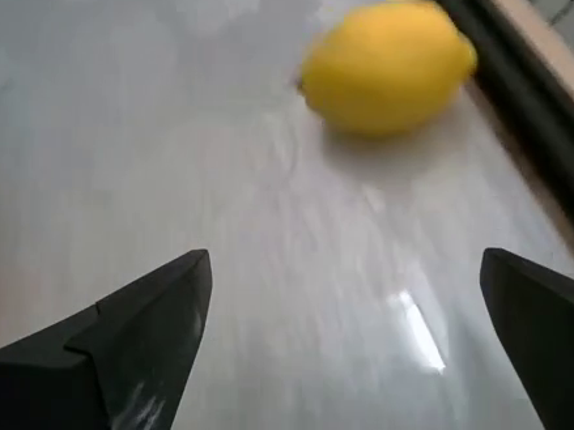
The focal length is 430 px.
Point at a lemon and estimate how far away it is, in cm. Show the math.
Pixel: (390, 63)
Edges: (326, 122), (447, 16)
Size in the image = √((447 − 326)² + (122 − 16)²) = 161 px
True size ≈ 6.4 cm
Distance from the camera = focal length × true size ÷ size in the image = 430 × 6.4 ÷ 161 = 17.1 cm
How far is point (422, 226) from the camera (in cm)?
17.2
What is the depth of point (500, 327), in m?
0.099
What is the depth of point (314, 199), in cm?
18.9
